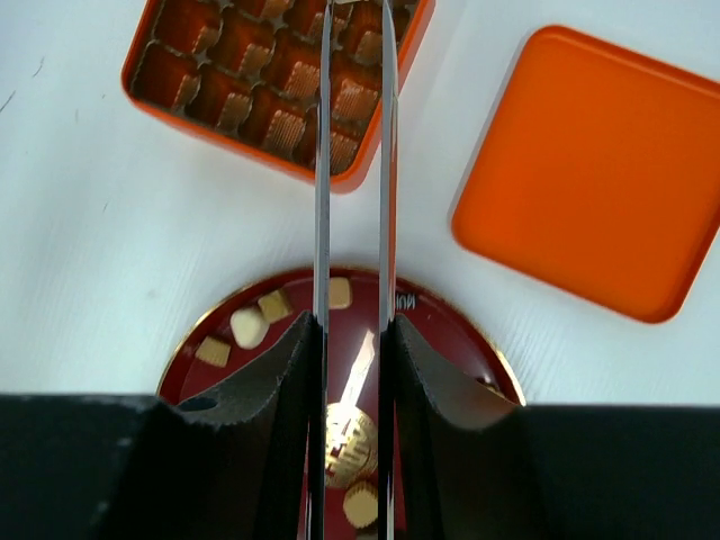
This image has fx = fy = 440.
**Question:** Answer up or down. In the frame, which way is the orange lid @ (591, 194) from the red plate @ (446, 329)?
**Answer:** up

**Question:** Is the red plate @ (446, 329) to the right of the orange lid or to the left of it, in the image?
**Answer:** left

